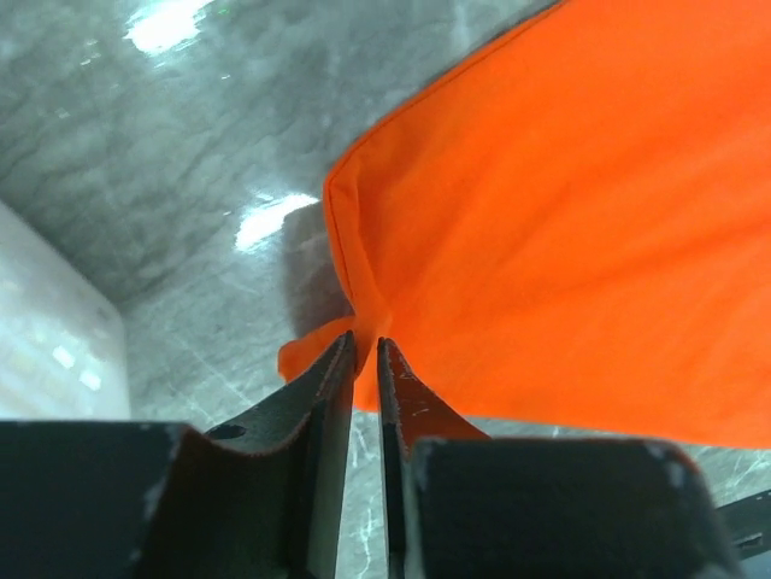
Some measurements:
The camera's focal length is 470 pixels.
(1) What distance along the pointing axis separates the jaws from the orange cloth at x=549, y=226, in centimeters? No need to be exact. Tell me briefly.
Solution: The approach depth from the fingertips to the orange cloth at x=549, y=226 is about 8 centimeters.
